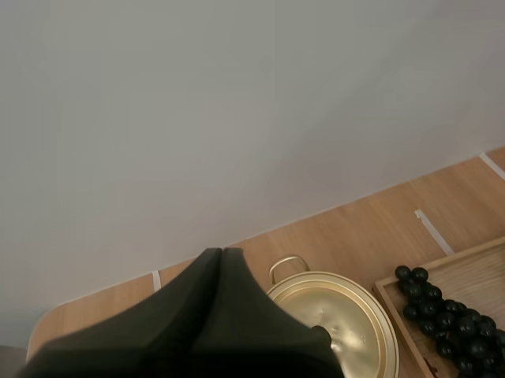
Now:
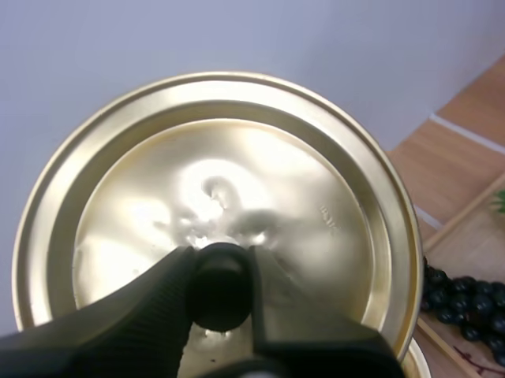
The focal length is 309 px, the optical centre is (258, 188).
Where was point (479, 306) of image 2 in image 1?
[462, 328]
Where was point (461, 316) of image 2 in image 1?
[441, 334]
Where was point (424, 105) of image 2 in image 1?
[478, 139]
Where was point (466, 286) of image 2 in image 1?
[457, 309]
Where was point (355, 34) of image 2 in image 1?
[440, 44]
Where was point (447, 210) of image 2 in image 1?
[463, 242]
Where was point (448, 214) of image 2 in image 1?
[463, 246]
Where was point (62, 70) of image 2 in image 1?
out of view
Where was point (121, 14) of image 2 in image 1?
out of view
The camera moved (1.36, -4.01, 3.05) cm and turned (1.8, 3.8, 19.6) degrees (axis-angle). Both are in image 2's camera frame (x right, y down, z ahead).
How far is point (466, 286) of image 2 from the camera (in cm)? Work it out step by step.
In image 1: (457, 309)
Lens distortion: small
Corrected for the turn = (457, 309) rotated by (-1.8, -3.8, -19.6) degrees = (460, 246)
Shift in y = 246 − 286 = -40 px
Pixels from centre = 246 − 188 = 58 px
Depth = (focal length × move down − pixels from centre × move ahead) ÷ shift = (309 × (-4.01) − 58 × 3.05) ÷ (-40) = (-1239.09 − 176.9) ÷ (-40) = -1415.99 ÷ (-40) = 35.4 cm
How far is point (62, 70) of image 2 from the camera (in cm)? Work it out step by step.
In image 1: out of view, so can't triangulate
Depth by eye ≈ 18.6 cm
